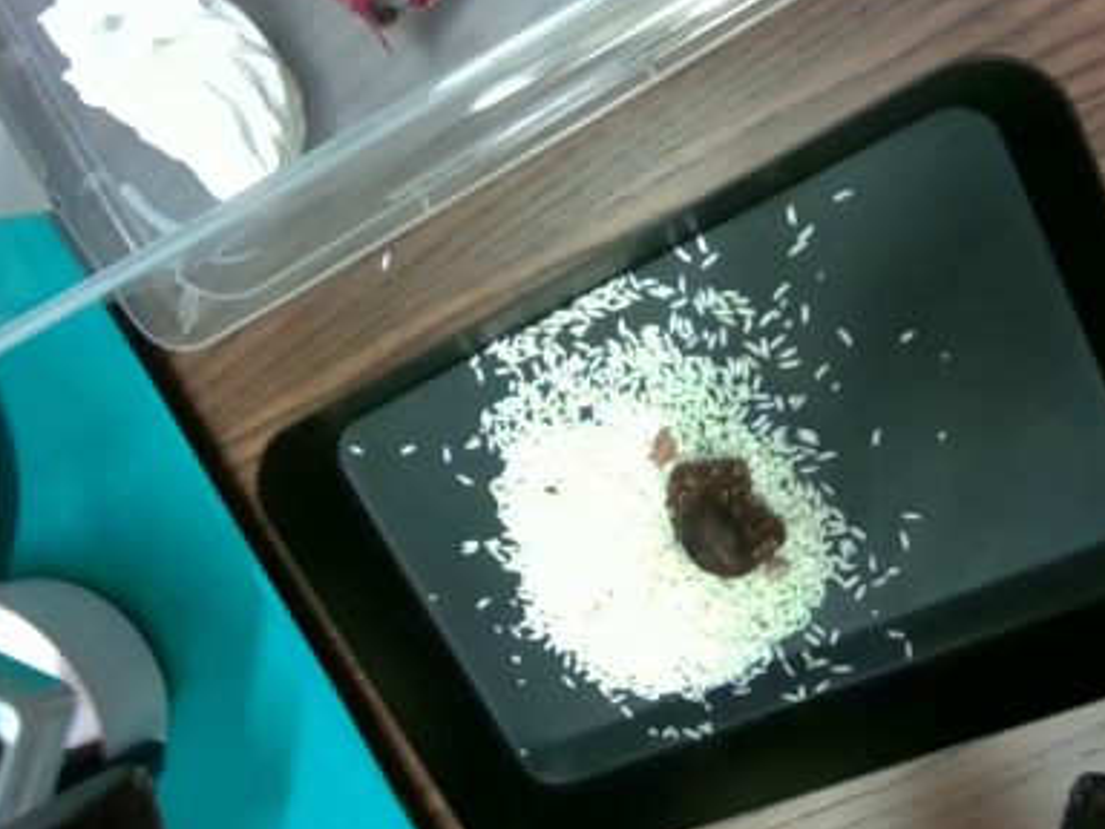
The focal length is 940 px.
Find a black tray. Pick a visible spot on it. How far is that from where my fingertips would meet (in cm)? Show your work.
Where the fingertips would meet: pixel (602, 823), depth ≈ 9.5 cm
Black tray: pixel (1069, 594), depth ≈ 31.1 cm
Ahead = object depth - fingertip depth = 31.1 - 9.5 = 21.6 cm
Right of the fingertips ≈ 15.6 cm
Down from the fingertips ≈ 0.3 cm
Distance = √(ahead² + right² + down²) = √(21.6² + 15.6² + 0.3²) = 26.6 cm
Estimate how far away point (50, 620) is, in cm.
35.5
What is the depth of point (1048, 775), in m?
0.335
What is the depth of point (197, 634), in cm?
38.9
